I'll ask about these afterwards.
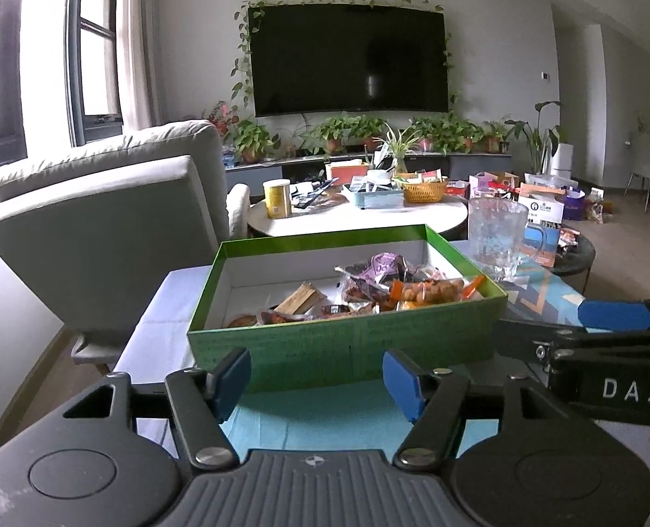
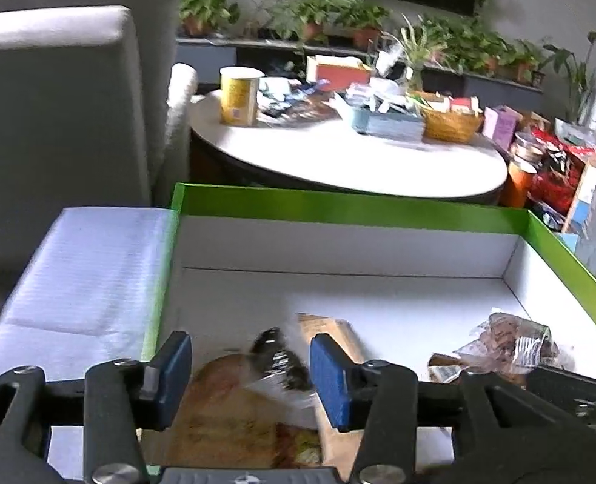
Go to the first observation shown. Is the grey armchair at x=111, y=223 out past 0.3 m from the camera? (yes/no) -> yes
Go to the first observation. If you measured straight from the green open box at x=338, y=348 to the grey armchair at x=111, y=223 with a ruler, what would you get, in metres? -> approx 0.562 m
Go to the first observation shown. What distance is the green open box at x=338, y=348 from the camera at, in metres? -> Estimated at 0.276 m.
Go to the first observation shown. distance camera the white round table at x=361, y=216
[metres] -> 1.070 m or so.
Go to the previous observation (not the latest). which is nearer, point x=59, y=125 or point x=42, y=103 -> The nearer one is point x=42, y=103.
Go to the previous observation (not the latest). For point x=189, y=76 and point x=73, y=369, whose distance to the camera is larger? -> The farther one is point x=189, y=76.
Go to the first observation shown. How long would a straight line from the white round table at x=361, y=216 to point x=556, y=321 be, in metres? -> Around 0.772 m.
